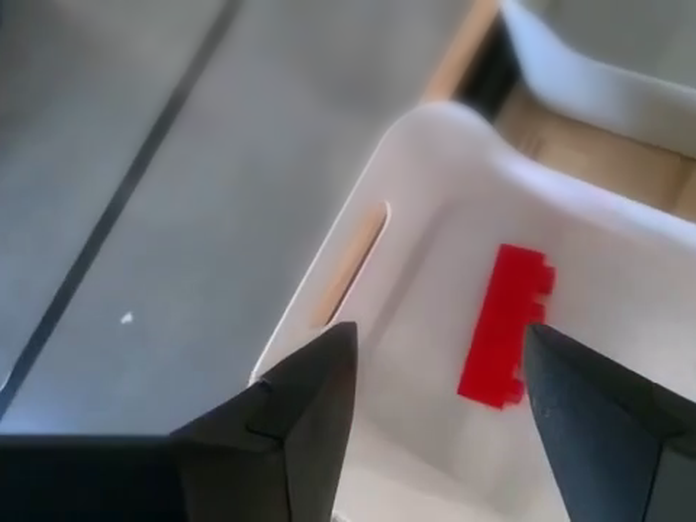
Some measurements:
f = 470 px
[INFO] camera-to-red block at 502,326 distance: 18.7 centimeters.
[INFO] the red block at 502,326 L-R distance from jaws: 2.8 centimeters to the right.
